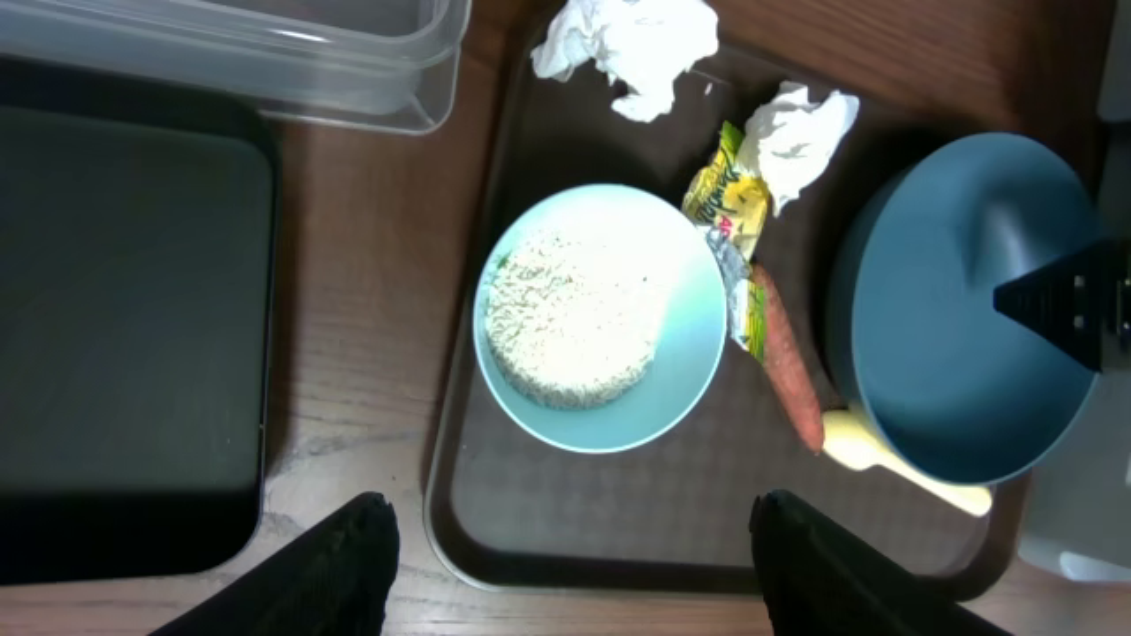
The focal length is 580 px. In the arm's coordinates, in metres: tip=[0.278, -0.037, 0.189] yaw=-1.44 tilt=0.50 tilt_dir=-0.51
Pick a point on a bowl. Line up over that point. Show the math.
Bowl: at (626, 423)
Where the gripper would land: (439, 364)
Gap right in the image ≈ 0.085 m
Gap up in the image ≈ -0.026 m
Image right, in the arm's axes = (cos(yaw), sin(yaw)) = (cos(-1.44), sin(-1.44)) = (0.130, -0.991)
Image up, in the arm's axes = (-sin(yaw), cos(yaw)) = (0.991, 0.130)
Move = gap right × image right + gap up × image up = 0.085 × (0.130, -0.991) + (-0.026) × (0.991, 0.130) = (-0.015, -0.088) m
Goal = tip + move = (0.278, -0.037) + (-0.015, -0.088) = (0.263, -0.125) m
Length of the move = √((-0.015)² + (-0.088)²) = 0.089 m
Lined up to begin with (within 0.02 m)? 0.089 ≥ 0.02, so no
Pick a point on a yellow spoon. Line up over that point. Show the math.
Yellow spoon: at (854, 447)
Where the gripper would land: (439, 364)
Gap right in the image ≈ 0.245 m
Gap up in the image ≈ -0.057 m
Image right, in the arm's axes = (cos(yaw), sin(yaw)) = (cos(-1.44), sin(-1.44)) = (0.130, -0.991)
Image up, in the arm's axes = (-sin(yaw), cos(yaw)) = (0.991, 0.130)
Move = gap right × image right + gap up × image up = 0.245 × (0.130, -0.991) + (-0.057) × (0.991, 0.130) = (-0.025, -0.250) m
Goal = tip + move = (0.278, -0.037) + (-0.025, -0.250) = (0.253, -0.287) m
Length of the move = √((-0.025)² + (-0.250)²) = 0.251 m
Lined up to begin with (within 0.02 m)? 0.251 ≥ 0.02, so no
